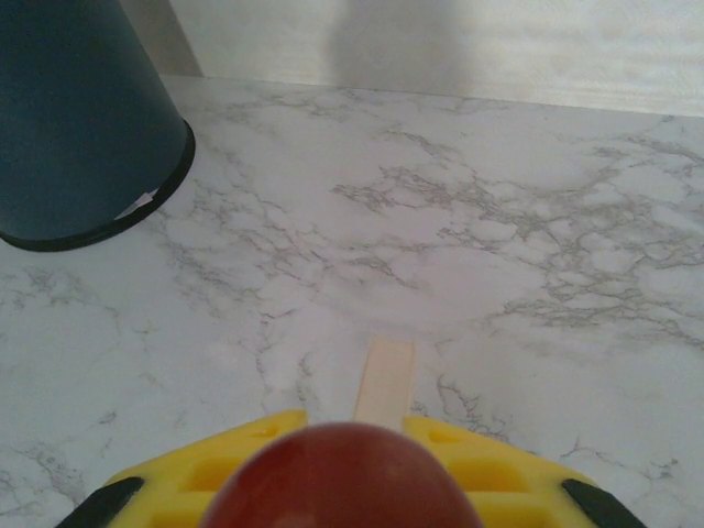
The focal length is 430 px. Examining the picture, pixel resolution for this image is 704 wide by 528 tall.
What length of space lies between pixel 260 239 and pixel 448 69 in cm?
27.5

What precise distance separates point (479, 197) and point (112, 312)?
0.344 m

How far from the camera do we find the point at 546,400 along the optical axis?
289 millimetres

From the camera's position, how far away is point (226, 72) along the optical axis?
56.6 cm

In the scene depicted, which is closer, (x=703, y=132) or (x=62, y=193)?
(x=62, y=193)

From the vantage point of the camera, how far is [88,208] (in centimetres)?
40.2

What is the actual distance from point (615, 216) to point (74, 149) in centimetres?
46.4

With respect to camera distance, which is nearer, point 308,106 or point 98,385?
point 98,385

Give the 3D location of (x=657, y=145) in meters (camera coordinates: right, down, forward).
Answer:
(0.291, -0.116, 0.408)

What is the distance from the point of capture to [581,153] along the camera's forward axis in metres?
0.415

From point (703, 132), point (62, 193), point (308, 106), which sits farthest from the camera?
point (308, 106)

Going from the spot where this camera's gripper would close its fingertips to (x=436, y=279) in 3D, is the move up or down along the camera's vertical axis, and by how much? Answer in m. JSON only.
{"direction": "up", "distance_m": 0.026}

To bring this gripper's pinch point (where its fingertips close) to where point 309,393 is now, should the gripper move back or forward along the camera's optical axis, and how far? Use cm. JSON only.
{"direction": "forward", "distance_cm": 21.9}

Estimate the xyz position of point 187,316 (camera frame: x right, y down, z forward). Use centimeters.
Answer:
(-13.8, 4.1, 36.4)

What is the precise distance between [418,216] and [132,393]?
27.8 cm

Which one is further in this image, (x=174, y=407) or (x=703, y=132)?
(x=703, y=132)

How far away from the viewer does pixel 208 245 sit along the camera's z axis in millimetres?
408

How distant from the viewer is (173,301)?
0.375 metres

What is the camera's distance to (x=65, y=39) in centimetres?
32.5

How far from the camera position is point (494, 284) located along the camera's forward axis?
13.58 inches

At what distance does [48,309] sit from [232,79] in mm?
360

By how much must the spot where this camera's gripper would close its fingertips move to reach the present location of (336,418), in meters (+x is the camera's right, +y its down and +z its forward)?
(-0.011, 0.069, 0.206)

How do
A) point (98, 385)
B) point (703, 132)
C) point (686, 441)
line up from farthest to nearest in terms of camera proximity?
point (703, 132)
point (98, 385)
point (686, 441)

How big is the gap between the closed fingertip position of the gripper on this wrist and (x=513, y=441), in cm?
22.4

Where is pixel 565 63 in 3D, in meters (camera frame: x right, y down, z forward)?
(0.211, -0.201, 0.422)

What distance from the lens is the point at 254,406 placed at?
12.29 inches

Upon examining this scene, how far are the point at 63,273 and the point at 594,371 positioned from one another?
463mm
